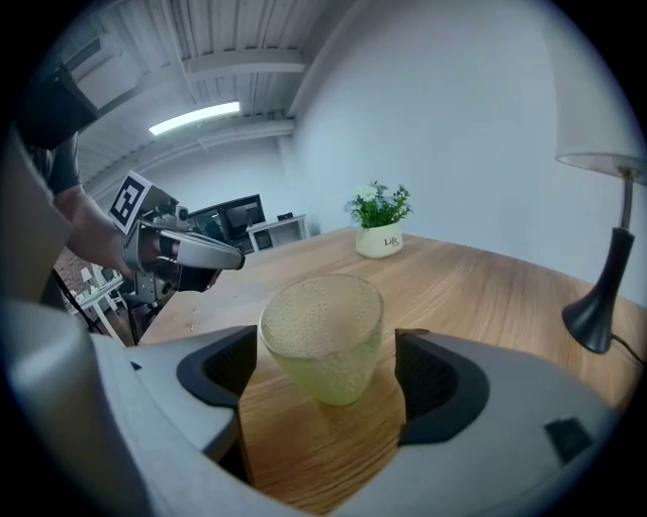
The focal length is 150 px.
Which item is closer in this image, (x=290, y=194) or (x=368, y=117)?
(x=368, y=117)

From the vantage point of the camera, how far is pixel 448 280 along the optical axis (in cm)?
20.7

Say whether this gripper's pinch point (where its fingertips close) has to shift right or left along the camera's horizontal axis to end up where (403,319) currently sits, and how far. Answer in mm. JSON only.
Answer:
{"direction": "right", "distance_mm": 104}

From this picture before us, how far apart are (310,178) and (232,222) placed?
1.948m

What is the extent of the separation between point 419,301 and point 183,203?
3.562 meters

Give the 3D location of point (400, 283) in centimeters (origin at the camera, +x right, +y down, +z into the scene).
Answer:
(12.8, 4.8, 23.5)

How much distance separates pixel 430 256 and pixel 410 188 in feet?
2.584

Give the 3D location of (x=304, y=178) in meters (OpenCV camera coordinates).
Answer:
(-0.301, -1.244, 2.343)

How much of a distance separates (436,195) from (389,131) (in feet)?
1.725

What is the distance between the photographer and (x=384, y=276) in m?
0.268

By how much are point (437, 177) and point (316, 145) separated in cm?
154.8

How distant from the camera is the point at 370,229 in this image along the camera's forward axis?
1.081ft

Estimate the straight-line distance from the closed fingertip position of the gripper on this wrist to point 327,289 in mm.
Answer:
32

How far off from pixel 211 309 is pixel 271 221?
7.534ft

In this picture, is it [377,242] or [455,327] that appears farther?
[377,242]

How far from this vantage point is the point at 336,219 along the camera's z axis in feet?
6.243

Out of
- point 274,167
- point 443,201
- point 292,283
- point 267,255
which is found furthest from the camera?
point 274,167

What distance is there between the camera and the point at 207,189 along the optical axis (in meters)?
2.328

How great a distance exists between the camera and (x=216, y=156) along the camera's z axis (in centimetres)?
221.0

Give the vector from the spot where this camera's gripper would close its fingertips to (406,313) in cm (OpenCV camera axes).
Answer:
(11.2, 2.2, 6.5)

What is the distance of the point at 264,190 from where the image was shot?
2745 millimetres

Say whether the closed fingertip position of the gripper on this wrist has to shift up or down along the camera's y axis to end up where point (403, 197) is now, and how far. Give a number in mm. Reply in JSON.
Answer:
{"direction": "up", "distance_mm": 182}

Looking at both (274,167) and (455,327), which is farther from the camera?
(274,167)

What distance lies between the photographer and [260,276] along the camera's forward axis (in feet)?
1.270

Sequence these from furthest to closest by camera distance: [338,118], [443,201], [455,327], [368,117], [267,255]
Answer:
1. [338,118]
2. [368,117]
3. [443,201]
4. [267,255]
5. [455,327]

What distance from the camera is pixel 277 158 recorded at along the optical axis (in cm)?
264.6

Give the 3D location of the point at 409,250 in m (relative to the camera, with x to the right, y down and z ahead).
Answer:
(0.213, -0.008, 0.346)
